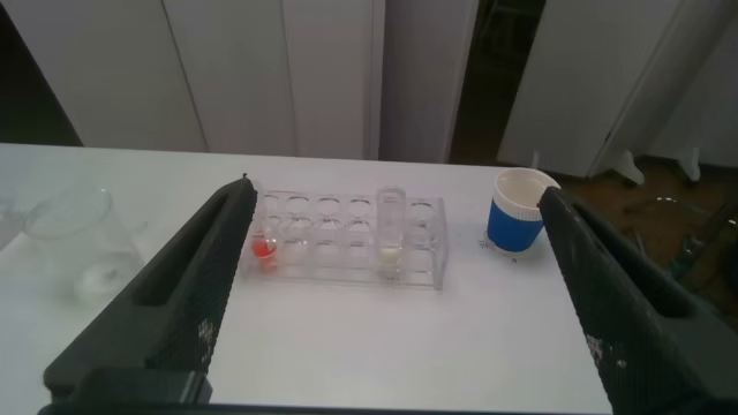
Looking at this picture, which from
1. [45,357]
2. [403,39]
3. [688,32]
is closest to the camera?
[45,357]

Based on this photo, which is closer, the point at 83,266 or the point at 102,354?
the point at 102,354

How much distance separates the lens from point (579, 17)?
4.144 ft

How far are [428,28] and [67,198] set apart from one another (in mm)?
1005

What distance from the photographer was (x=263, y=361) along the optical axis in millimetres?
375

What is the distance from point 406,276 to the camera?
448 mm

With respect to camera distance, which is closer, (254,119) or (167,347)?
(167,347)

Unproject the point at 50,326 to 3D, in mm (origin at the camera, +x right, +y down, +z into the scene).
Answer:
(-338, 124, 396)

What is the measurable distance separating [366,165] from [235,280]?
10.84 inches

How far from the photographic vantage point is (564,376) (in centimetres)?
36.8

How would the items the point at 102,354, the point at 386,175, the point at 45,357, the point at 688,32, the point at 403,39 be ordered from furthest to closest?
the point at 688,32, the point at 403,39, the point at 386,175, the point at 45,357, the point at 102,354

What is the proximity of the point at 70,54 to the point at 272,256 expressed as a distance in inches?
47.67

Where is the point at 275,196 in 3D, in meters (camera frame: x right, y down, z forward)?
(-0.110, -0.018, 0.451)

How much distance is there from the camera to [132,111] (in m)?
1.335

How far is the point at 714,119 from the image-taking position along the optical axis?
5.268 feet

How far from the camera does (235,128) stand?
1500 mm

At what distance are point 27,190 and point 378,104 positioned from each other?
846 millimetres

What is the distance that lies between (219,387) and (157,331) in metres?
0.336

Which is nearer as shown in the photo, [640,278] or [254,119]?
[640,278]

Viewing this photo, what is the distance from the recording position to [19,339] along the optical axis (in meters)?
0.386

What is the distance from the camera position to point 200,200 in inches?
21.40

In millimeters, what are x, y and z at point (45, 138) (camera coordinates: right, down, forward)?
(-1779, -402, 2052)

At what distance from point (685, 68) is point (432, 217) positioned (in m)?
1.632
